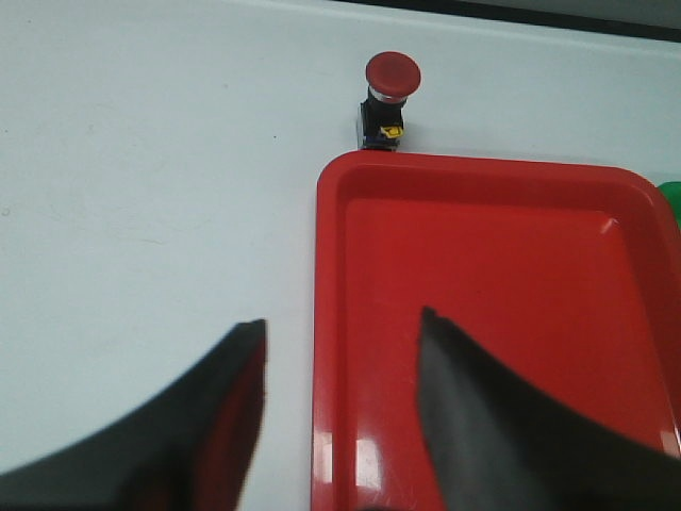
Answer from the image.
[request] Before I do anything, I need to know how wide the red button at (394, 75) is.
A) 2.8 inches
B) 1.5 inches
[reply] B) 1.5 inches
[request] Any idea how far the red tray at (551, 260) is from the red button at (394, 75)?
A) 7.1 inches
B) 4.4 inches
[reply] A) 7.1 inches
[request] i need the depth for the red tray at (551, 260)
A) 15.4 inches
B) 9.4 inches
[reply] A) 15.4 inches
